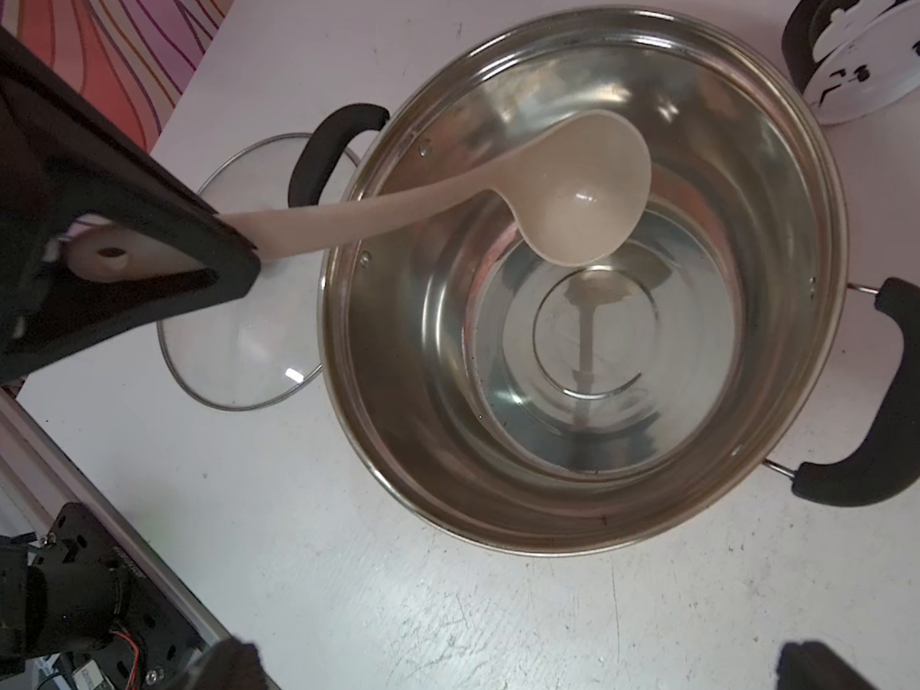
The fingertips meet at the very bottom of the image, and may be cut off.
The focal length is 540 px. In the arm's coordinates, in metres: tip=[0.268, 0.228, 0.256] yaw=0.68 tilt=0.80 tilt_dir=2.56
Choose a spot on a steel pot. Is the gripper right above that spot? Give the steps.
Steel pot: at (557, 406)
Spot straight below the gripper: (658, 581)
Gap right in the picture ≈ -0.062 m
Gap up in the picture ≈ 0.104 m
Picture right, in the arm's axes = (cos(yaw), sin(yaw)) = (cos(0.68), sin(0.68)) = (0.778, 0.629)
Picture up, in the arm's axes = (-sin(yaw), cos(yaw)) = (-0.629, 0.778)
Move = gap right × picture right + gap up × picture up = -0.062 × (0.778, 0.629) + 0.104 × (-0.629, 0.778) = (-0.114, 0.042) m
New position = tip + move = (0.268, 0.228) + (-0.114, 0.042) = (0.154, 0.270) m
Length of the move = √((-0.114)² + 0.042²) = 0.121 m
Lined up (within 0.02 m)? 0.121 ≥ 0.02, so no
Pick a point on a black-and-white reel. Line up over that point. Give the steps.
Black-and-white reel: at (887, 17)
Spot straight below the gripper: (658, 581)
Gap right in the picture ≈ 0.135 m
Gap up in the picture ≈ 0.253 m
Picture right, in the arm's axes = (cos(yaw), sin(yaw)) = (cos(0.68), sin(0.68)) = (0.778, 0.629)
Picture up, in the arm's axes = (-sin(yaw), cos(yaw)) = (-0.629, 0.778)
Move = gap right × picture right + gap up × picture up = 0.135 × (0.778, 0.629) + 0.253 × (-0.629, 0.778) = (-0.054, 0.282) m
New position = tip + move = (0.268, 0.228) + (-0.054, 0.282) = (0.214, 0.510) m
Length of the move = √((-0.054)² + 0.282²) = 0.287 m
Lined up before moving (within 0.02 m)? 0.287 ≥ 0.02, so no
